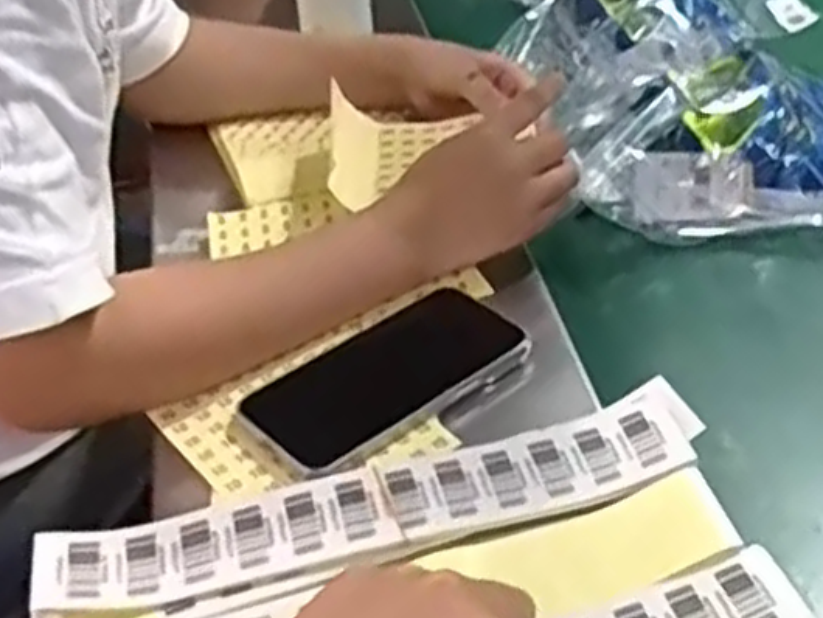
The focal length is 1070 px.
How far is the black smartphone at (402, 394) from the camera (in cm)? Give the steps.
Opposite edges: (267, 449), (504, 316)
Physical size across the view ~ 15.1 cm
Apparent size = sqrt((504 - 267)**2 + (449 - 316)**2) = 272 px
Distance from the camera = focal length * physical size / apparent size = 1070 * 15.1 / 272 = 59.4 cm
